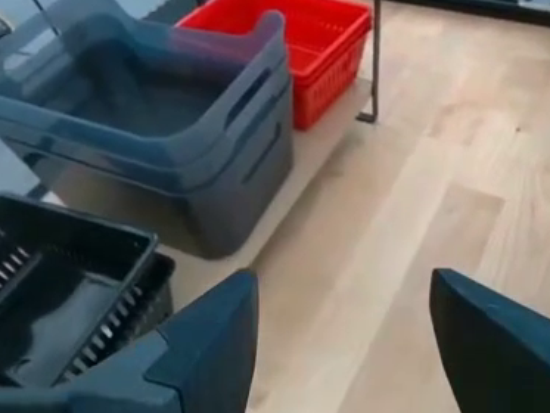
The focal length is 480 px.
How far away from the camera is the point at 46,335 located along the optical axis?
13.49 inches

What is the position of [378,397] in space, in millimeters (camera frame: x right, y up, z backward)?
(71, -131, -321)

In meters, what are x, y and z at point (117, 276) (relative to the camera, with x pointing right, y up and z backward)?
(-0.117, -0.052, -0.362)

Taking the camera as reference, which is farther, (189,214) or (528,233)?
(528,233)

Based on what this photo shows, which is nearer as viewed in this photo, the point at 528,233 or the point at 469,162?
the point at 528,233

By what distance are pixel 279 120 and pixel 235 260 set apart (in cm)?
11.1

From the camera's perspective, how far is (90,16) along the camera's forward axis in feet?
1.294

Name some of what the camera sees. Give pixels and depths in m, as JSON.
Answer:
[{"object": "red basket", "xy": [298, 37], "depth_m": 0.475}, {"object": "black basket", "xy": [19, 288], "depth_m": 0.372}]

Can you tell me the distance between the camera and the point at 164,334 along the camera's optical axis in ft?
0.245

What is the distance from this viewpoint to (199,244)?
34.9cm

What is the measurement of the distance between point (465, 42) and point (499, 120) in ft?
0.488

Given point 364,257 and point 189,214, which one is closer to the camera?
point 189,214

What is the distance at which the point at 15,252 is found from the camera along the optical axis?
38.1 centimetres

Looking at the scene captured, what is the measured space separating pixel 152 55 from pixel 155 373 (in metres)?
0.391

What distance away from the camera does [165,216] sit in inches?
13.12

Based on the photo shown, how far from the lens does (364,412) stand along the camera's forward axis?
12.45 inches

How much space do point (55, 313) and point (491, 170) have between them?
0.388 m

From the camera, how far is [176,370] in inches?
2.47
